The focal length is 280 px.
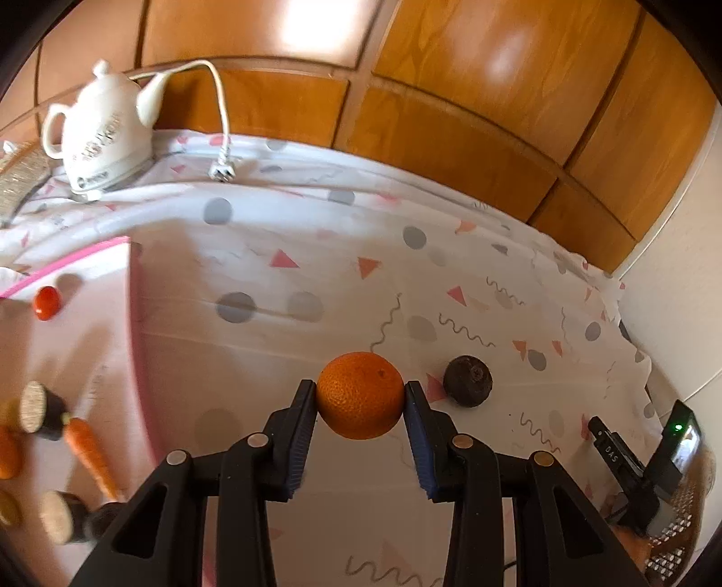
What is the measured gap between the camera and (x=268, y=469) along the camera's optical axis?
2.54 inches

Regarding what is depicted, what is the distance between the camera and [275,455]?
6.9cm

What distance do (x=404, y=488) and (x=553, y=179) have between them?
53.0 cm

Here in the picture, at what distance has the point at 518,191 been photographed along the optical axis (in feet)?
1.317

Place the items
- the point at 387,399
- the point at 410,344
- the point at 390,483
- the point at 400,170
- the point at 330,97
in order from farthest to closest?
the point at 400,170
the point at 330,97
the point at 410,344
the point at 390,483
the point at 387,399

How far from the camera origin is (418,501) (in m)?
0.147

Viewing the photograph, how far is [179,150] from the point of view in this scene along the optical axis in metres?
0.307

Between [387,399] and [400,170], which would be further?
[400,170]

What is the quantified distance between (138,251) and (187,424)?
17.1 centimetres

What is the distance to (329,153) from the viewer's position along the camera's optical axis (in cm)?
35.4

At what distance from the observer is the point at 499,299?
0.313 metres

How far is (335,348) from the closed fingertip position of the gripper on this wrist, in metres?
0.075

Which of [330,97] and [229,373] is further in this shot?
[330,97]

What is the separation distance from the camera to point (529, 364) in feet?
0.846

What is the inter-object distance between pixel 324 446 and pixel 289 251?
0.565 feet

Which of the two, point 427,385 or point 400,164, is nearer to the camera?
point 427,385

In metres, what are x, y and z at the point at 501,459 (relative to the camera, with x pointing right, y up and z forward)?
(0.043, -0.044, 0.068)

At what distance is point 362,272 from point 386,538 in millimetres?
221

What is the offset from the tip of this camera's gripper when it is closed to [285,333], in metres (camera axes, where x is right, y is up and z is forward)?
(-0.053, 0.021, 0.065)

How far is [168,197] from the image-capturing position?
0.713ft

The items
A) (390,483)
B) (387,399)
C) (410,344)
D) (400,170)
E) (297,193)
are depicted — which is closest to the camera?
(387,399)

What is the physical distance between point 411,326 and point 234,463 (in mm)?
199

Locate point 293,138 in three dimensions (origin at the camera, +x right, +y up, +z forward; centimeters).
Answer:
(-10.0, 26.7, 35.2)

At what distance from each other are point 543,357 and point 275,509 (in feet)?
1.011

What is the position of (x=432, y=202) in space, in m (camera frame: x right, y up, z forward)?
(0.104, 0.156, 0.359)

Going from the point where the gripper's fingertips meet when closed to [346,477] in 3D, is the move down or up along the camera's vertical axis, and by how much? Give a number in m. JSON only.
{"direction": "down", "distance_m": 0.064}

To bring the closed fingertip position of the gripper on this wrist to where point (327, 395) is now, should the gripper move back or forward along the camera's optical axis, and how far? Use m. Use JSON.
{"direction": "back", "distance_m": 0.030}
